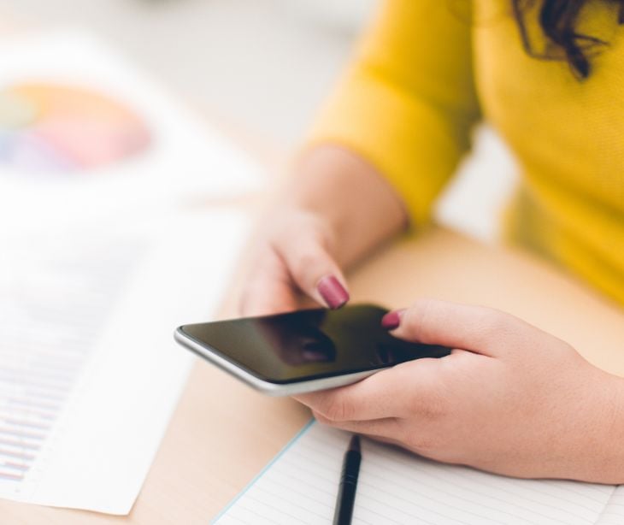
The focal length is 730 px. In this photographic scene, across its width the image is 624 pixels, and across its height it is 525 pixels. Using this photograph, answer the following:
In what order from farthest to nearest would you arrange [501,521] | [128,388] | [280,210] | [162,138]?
[162,138], [280,210], [128,388], [501,521]

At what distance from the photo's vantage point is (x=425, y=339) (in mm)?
466

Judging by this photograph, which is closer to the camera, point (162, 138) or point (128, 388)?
point (128, 388)

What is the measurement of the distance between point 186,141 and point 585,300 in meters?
0.43

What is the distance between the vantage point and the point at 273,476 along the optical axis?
0.45 m

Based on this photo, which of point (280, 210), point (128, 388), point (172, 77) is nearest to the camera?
point (128, 388)

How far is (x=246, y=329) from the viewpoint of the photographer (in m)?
0.45

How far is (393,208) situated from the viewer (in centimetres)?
66

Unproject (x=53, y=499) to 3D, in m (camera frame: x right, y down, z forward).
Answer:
(-0.15, 0.14, 0.42)

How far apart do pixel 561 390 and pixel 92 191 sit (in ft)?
1.55

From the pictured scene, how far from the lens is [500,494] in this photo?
0.44m

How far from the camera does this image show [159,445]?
1.53 ft

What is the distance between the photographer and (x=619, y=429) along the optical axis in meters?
0.45

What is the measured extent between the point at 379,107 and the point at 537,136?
17cm

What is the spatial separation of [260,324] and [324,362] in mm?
52

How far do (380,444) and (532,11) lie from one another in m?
0.33

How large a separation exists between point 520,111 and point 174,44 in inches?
55.4

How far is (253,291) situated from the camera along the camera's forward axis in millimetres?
532

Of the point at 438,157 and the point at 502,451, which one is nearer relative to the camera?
the point at 502,451

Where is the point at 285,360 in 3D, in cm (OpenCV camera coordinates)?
(-2, 6, 42)

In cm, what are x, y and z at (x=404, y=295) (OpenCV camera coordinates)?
(8, 3, 60)

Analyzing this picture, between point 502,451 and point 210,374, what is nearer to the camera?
point 502,451

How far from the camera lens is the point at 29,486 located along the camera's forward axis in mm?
434
